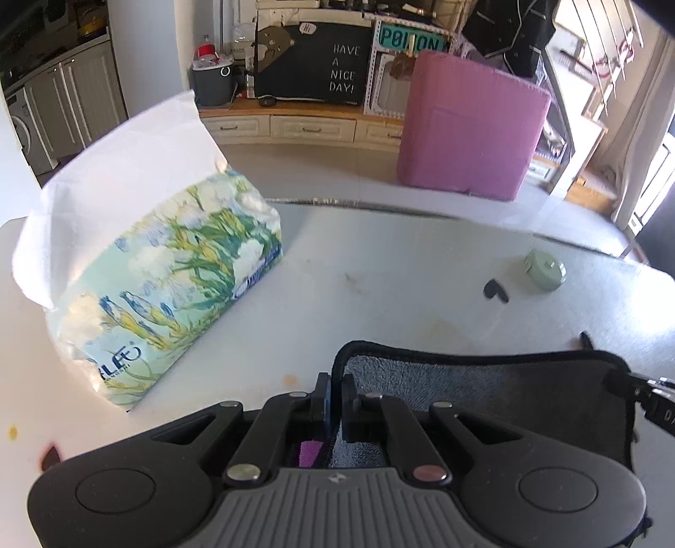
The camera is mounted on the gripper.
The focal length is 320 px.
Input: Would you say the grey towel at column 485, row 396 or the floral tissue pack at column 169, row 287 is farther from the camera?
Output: The grey towel is farther.
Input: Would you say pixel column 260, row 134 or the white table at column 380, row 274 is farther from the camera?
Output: Pixel column 260, row 134 is farther.
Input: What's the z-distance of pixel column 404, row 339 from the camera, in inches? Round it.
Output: Depth: 9 in.
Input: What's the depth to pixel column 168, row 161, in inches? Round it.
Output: I'd estimate 6 in.
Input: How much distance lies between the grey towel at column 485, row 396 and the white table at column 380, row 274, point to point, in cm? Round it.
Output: Looks like 13 cm.
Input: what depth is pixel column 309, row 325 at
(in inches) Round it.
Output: Estimated at 9 in.
